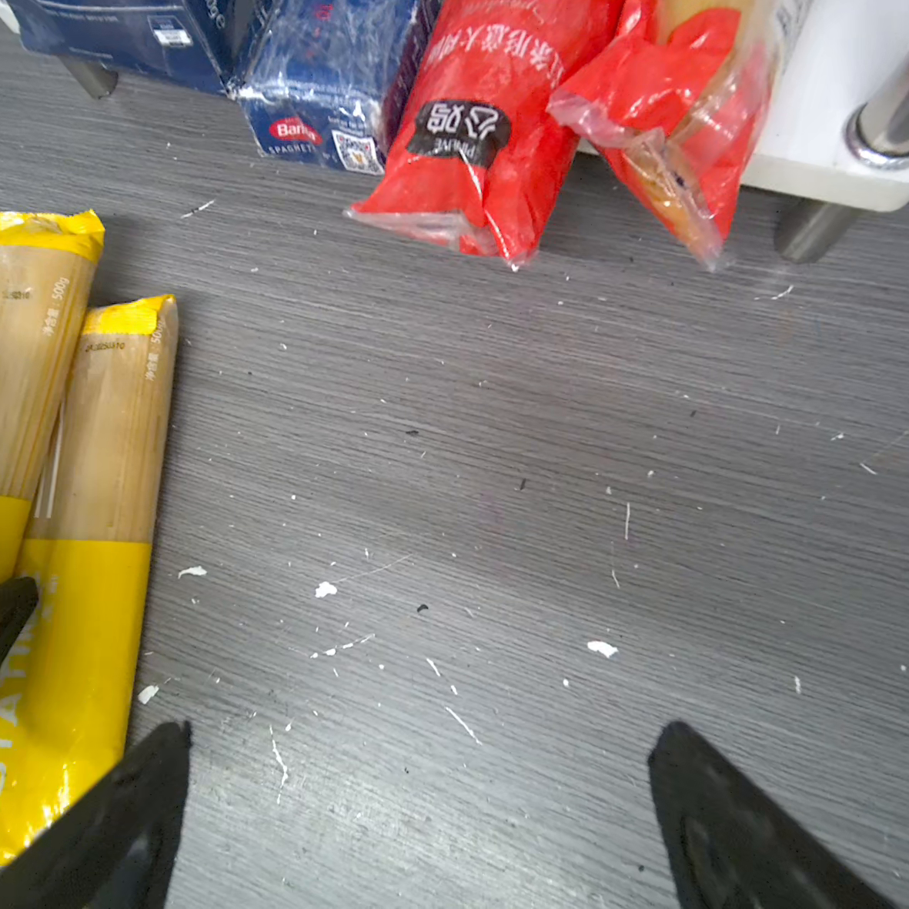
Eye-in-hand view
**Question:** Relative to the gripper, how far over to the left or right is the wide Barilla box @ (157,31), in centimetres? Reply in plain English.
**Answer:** To be in line with the wide Barilla box @ (157,31), the fingertips should slide 11.6 cm left.

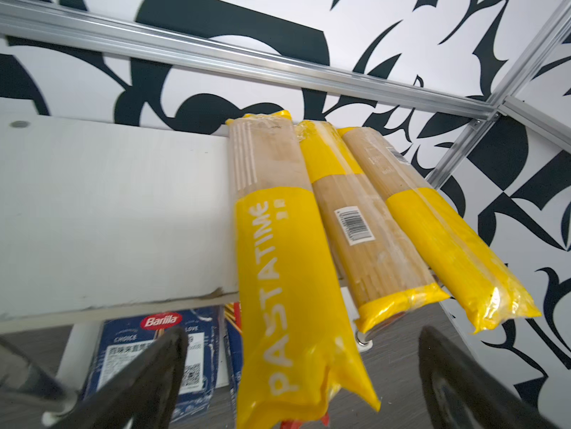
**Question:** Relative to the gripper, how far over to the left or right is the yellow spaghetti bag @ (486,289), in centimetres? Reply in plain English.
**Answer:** To be in line with the yellow spaghetti bag @ (486,289), the fingertips should slide 17.4 cm right.

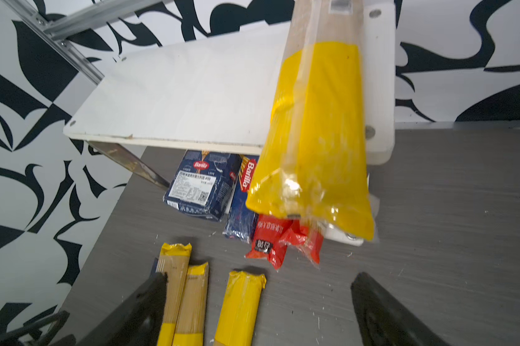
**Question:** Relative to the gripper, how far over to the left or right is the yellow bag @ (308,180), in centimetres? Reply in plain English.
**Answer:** To be in line with the yellow bag @ (308,180), the fingertips should slide 3.2 cm right.

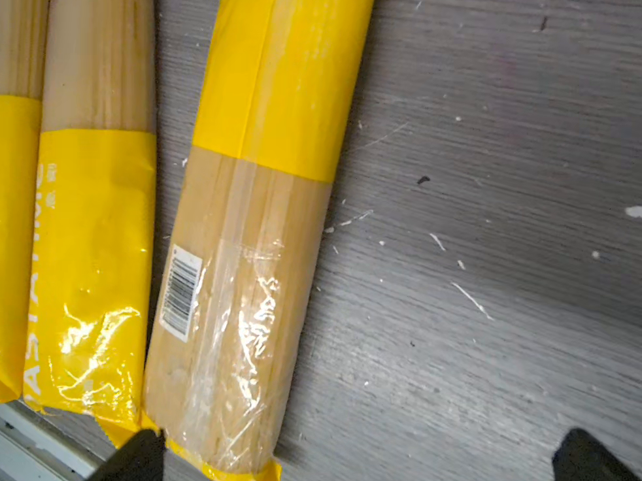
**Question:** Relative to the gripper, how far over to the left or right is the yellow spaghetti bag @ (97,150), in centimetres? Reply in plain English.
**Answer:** To be in line with the yellow spaghetti bag @ (97,150), the fingertips should slide 13.2 cm left.

